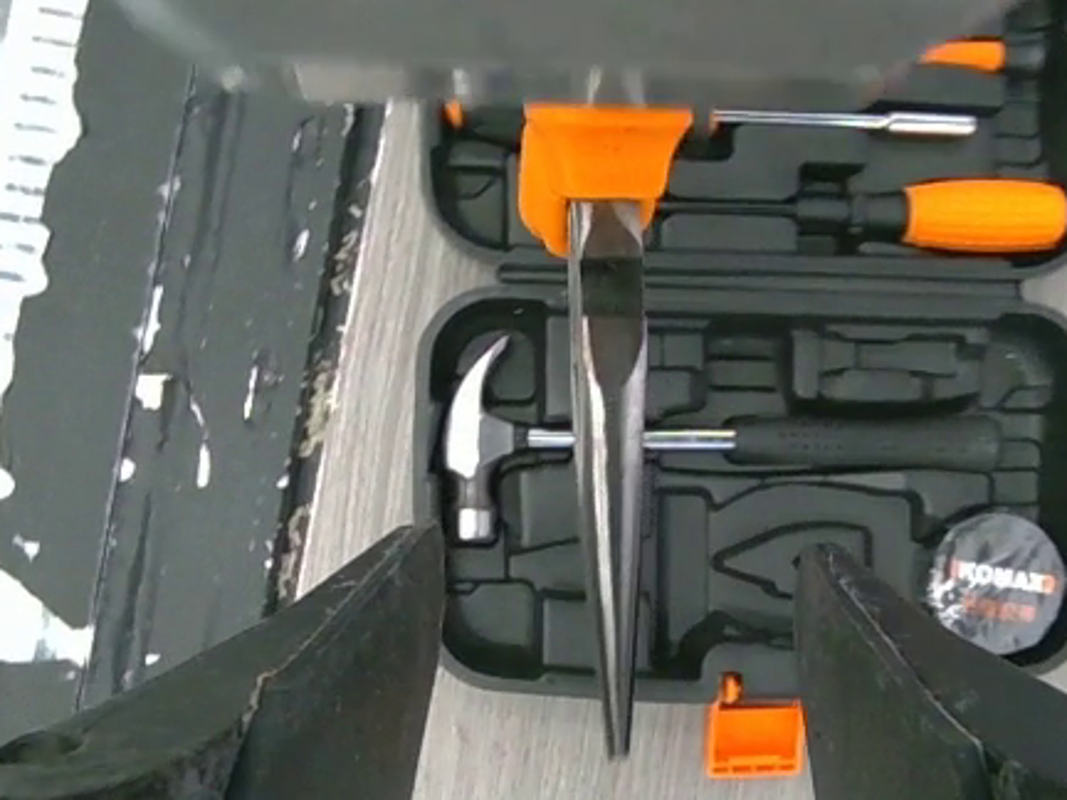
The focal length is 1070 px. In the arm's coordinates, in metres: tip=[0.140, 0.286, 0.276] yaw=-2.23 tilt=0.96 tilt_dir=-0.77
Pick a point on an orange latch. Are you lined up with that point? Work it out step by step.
Orange latch: pixel (596, 151)
Where the gripper would land if lowered vertically: (528, 524)
Gap right in the picture ≈ -0.004 m
Gap up in the picture ≈ 0.054 m
Picture right, in the arm's axes = (cos(yaw), sin(yaw)) = (cos(-2.23), sin(-2.23)) = (-0.612, -0.790)
Picture up, in the arm's axes = (-sin(yaw), cos(yaw)) = (0.790, -0.612)
Move = gap right × picture right + gap up × picture up = -0.004 × (-0.612, -0.790) + 0.054 × (0.790, -0.612) = (0.045, -0.030) m
Target = tip + move = (0.140, 0.286) + (0.045, -0.030) = (0.185, 0.256) m
Length of the move = √(0.045² + (-0.030)²) = 0.054 m
Lined up (within 0.02 m)? 0.054 ≥ 0.02, so no
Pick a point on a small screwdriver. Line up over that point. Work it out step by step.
Small screwdriver: pixel (966, 213)
Where the gripper would land if lowered vertically: (528, 524)
Gap right in the picture ≈ 0.162 m
Gap up in the picture ≈ 0.116 m
Picture right, in the arm's axes = (cos(yaw), sin(yaw)) = (cos(-2.23), sin(-2.23)) = (-0.612, -0.790)
Picture up, in the arm's axes = (-sin(yaw), cos(yaw)) = (0.790, -0.612)
Move = gap right × picture right + gap up × picture up = 0.162 × (-0.612, -0.790) + 0.116 × (0.790, -0.612) = (-0.008, -0.199) m
Target = tip + move = (0.140, 0.286) + (-0.008, -0.199) = (0.132, 0.087) m
Length of the move = √((-0.008)² + (-0.199)²) = 0.199 m
Lined up before moving (within 0.02 m)? 0.199 ≥ 0.02, so no
